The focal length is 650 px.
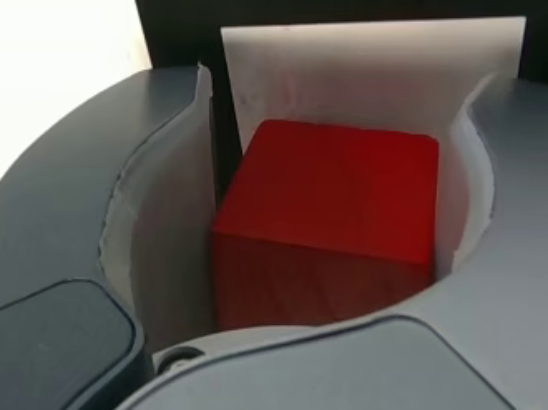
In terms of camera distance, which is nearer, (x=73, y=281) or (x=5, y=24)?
(x=73, y=281)

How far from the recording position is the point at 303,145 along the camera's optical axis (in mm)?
140

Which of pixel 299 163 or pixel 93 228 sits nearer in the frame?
pixel 93 228

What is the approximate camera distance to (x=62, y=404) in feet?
0.209

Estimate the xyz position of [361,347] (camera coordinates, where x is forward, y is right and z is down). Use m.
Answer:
(0.063, 0.008, 0.013)

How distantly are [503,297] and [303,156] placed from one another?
2.88 inches

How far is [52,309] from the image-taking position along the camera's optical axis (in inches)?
2.83

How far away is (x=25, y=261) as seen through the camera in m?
0.077

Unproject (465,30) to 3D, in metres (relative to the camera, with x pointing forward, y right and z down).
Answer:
(0.132, 0.038, -0.035)

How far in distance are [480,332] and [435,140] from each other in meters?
0.084

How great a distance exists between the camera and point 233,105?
15.3 centimetres

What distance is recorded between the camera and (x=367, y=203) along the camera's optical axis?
0.127 m

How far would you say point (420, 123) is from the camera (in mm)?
149

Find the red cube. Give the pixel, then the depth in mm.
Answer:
[331, 216], 124 mm

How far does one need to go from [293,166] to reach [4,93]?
8.1 centimetres

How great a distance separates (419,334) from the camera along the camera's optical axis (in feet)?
0.210

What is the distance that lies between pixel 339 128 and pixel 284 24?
0.088ft

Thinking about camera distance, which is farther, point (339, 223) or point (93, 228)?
point (339, 223)
